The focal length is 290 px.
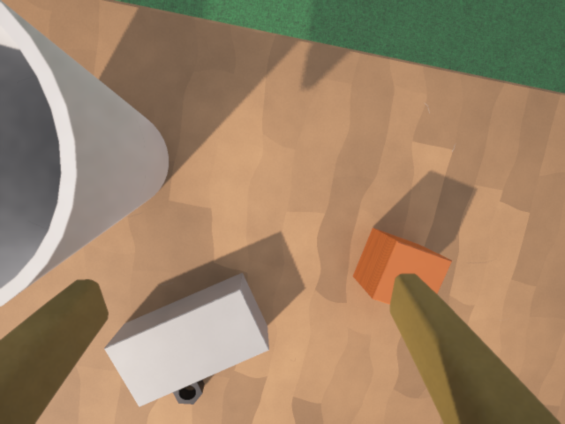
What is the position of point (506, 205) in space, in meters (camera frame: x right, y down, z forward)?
(0.146, -0.004, 0.192)

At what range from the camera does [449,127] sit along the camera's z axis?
0.180 m

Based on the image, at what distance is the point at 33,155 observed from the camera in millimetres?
140

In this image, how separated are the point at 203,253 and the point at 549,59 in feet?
5.054

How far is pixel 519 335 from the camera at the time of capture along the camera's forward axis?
20.8cm

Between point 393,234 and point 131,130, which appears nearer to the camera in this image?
point 131,130

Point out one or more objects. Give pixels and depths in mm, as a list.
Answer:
- block [189,340]: 160 mm
- nut [190,393]: 189 mm
- cup [90,155]: 68 mm

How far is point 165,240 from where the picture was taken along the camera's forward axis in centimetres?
17.5

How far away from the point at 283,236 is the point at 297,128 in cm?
6.5

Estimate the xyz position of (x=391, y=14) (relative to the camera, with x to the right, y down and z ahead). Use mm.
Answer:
(385, -697, 1040)

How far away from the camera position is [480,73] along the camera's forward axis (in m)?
1.102

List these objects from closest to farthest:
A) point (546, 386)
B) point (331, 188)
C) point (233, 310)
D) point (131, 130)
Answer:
1. point (131, 130)
2. point (233, 310)
3. point (331, 188)
4. point (546, 386)

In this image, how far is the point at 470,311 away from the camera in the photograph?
0.202m

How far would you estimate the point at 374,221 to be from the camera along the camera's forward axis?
185mm

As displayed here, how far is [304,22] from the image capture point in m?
1.018

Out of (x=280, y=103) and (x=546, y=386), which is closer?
(x=280, y=103)

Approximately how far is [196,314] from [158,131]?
0.102 m

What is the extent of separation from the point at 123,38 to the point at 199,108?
2.03 inches
